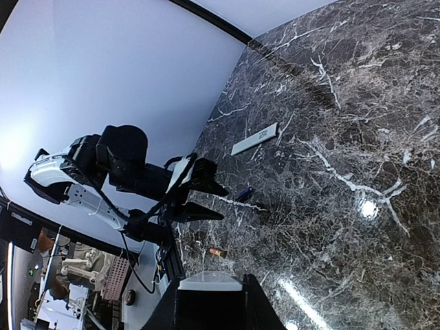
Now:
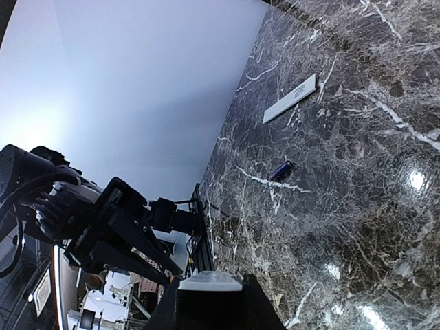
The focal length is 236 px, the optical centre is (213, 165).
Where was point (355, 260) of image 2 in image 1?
[295, 254]
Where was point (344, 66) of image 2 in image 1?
[298, 121]
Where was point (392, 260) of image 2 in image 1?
[318, 252]
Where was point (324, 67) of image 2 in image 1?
[284, 119]
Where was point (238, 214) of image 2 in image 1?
[207, 227]
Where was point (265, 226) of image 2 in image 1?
[230, 235]
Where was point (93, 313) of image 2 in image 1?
[47, 323]
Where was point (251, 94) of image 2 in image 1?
[222, 127]
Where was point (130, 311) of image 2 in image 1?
[84, 323]
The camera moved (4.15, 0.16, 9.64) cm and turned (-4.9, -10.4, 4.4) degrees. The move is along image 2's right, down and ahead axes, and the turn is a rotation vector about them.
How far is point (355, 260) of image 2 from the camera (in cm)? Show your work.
In image 1: (295, 254)
Lens distortion: too large to triangulate
Depth ≈ 15.5 cm
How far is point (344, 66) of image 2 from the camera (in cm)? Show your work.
In image 1: (298, 121)
Lens distortion: too large to triangulate
Depth ≈ 23.3 cm
